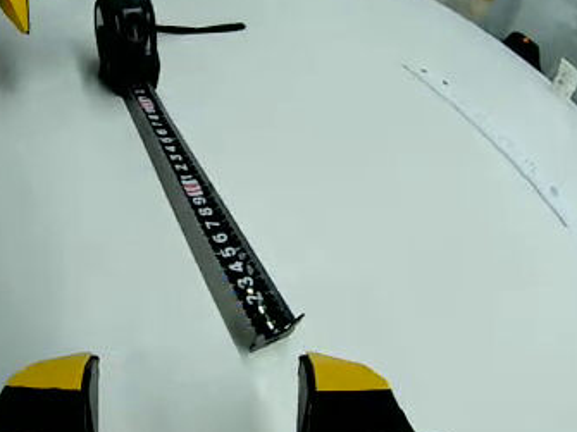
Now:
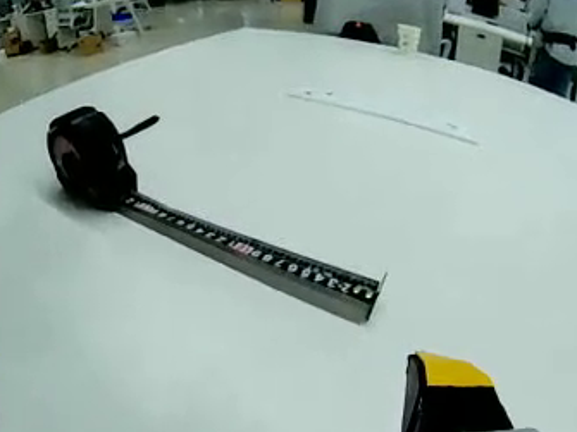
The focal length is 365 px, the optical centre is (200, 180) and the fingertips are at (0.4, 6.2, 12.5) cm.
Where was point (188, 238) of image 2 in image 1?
[157, 149]
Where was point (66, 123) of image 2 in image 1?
out of view
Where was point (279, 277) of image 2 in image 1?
[201, 240]
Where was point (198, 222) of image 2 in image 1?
[178, 140]
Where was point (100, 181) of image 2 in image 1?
[119, 61]
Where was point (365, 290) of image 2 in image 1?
[271, 316]
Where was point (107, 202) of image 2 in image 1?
[115, 82]
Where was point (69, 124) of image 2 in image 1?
out of view
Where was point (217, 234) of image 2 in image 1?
[183, 160]
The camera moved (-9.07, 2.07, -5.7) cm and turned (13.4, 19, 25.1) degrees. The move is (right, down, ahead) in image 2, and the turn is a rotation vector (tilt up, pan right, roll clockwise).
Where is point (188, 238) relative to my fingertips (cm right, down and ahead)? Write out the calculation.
In image 1: (157, 149)
Lens distortion: small
With the camera's turn undone = (157, 149) rotated by (-13.4, -19, -25.1) degrees = (35, 287)
Shift in x = 35 − 188 = -153 px
Pixels from centre = 35 − 200 = -165 px
Depth = (focal length × move right − pixels from centre × move ahead) / shift = (365 × (-9.07) − (-165) × (-5.7)) / (-153) = (-3310.55 − 940.5) / (-153) = -4251.05 / (-153) = 27.8 cm
Right of the camera = (x − centre x) × depth / focal length = (188 − 200) × 27.8 / 365 = -0.9 cm
Down from the camera = (y − centre y) × depth / focal length = (238 − 180) × 27.8 / 365 = 4.4 cm
Offset = (right, down, depth) − fingertips = (-0.9, 4.4, 27.8) − (0.4, 6.2, 12.5) = (-1.3, -1.8, 15.3) cm
Is that point where the fingertips would close? no
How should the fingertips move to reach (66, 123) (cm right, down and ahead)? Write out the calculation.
In image 1: out of view, so can't triangulate
Depth by eye ≈ 30.7 cm
Right of the camera ≈ -11.9 cm
Down from the camera ≈ -5.1 cm
Offset = (right, down, depth) − fingertips = (-11.9, -5.1, 30.7) − (0.4, 6.2, 12.5) = (-12.3, -11.3, 18.2) cm
Is that point where the fingertips would close? no
